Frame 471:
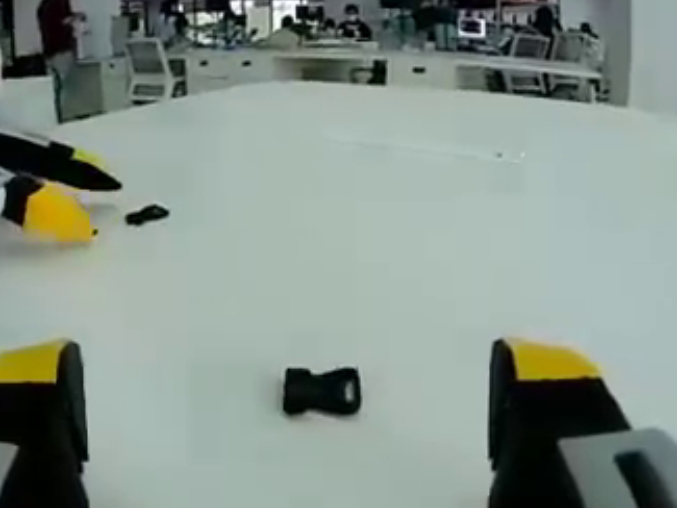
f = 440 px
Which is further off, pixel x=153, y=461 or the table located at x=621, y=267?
table located at x=621, y=267
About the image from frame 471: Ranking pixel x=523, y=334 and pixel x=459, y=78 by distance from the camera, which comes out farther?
pixel x=459, y=78
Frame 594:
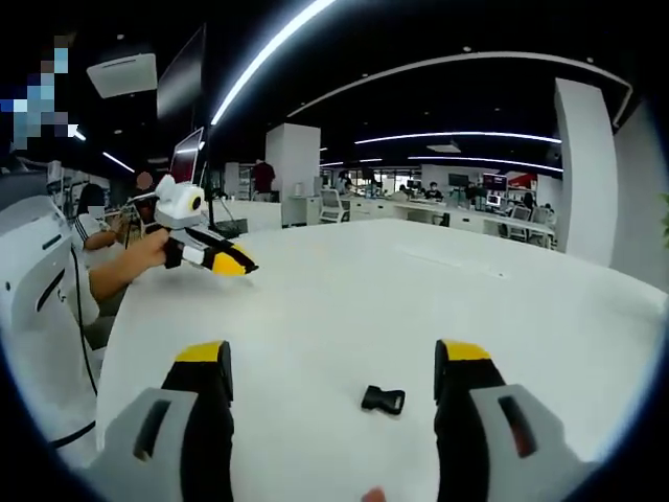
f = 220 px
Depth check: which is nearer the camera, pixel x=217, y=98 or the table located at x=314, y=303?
table located at x=314, y=303
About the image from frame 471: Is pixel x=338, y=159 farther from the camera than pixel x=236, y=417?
yes
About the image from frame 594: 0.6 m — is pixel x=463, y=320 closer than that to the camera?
yes
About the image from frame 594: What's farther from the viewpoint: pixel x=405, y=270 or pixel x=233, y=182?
pixel x=233, y=182
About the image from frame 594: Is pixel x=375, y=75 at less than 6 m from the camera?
yes
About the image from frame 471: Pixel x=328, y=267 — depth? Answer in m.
0.272
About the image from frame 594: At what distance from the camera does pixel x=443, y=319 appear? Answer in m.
0.243
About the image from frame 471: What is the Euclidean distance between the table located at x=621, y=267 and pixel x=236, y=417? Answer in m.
0.260
